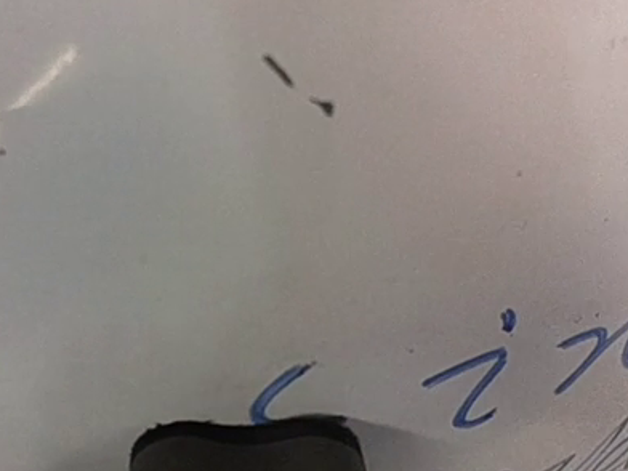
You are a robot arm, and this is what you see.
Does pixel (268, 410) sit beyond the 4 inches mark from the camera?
nope

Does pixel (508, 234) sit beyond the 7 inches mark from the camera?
nope

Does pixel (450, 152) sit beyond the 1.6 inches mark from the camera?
yep

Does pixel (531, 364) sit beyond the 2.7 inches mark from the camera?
yep

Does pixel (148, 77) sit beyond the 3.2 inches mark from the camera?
nope

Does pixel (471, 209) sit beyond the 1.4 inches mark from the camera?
yep

